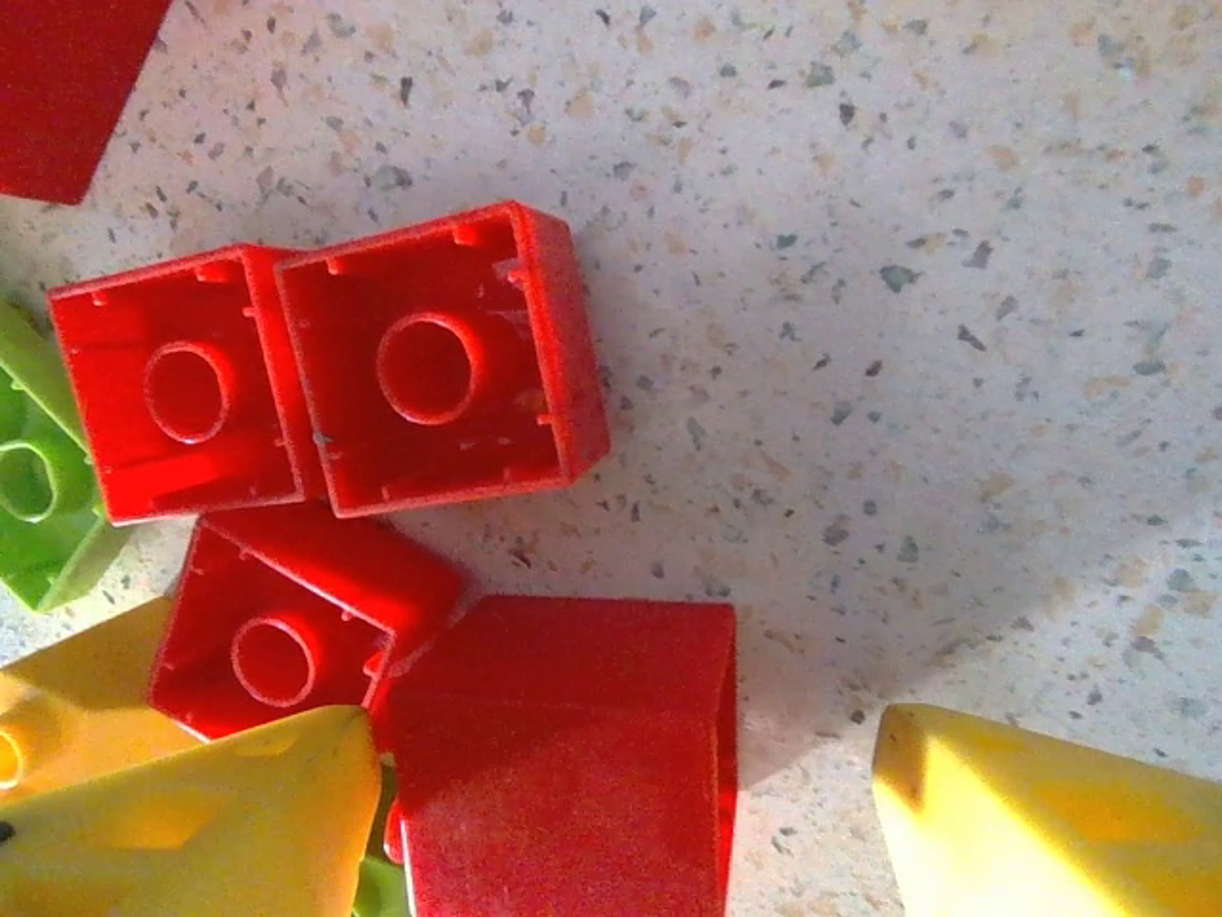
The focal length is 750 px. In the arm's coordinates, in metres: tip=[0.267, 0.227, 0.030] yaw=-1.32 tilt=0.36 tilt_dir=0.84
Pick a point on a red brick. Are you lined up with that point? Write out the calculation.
Red brick: at (566, 765)
Where the gripper would land: (624, 743)
Error right in the image ≈ -0.005 m
Error up in the image ≈ 0.002 m
Image right, in the arm's axes = (cos(yaw), sin(yaw)) = (cos(-1.32), sin(-1.32)) = (0.248, -0.969)
Image up, in the arm's axes = (-sin(yaw), cos(yaw)) = (0.969, 0.248)
Move = error right × image right + error up × image up = -0.005 × (0.248, -0.969) + 0.002 × (0.969, 0.248) = (0.001, 0.005) m
New position = tip + move = (0.267, 0.227) + (0.001, 0.005) = (0.268, 0.232) m
Length of the move = √(0.001² + 0.005²) = 0.005 m
Lined up (within 0.02 m)? 0.005 < 0.02, so yes
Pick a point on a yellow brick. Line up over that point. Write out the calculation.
Yellow brick: at (58, 736)
Where the gripper would land: (624, 743)
Error right in the image ≈ -0.078 m
Error up in the image ≈ -0.004 m
Image right, in the arm's axes = (cos(yaw), sin(yaw)) = (cos(-1.32), sin(-1.32)) = (0.248, -0.969)
Image up, in the arm's axes = (-sin(yaw), cos(yaw)) = (0.969, 0.248)
Move = error right × image right + error up × image up = -0.078 × (0.248, -0.969) + (-0.004) × (0.969, 0.248) = (-0.023, 0.075) m
New position = tip + move = (0.267, 0.227) + (-0.023, 0.075) = (0.244, 0.302) m
Length of the move = √((-0.023)² + 0.075²) = 0.078 m
Already lined up (within 0.02 m)? 0.078 ≥ 0.02, so no
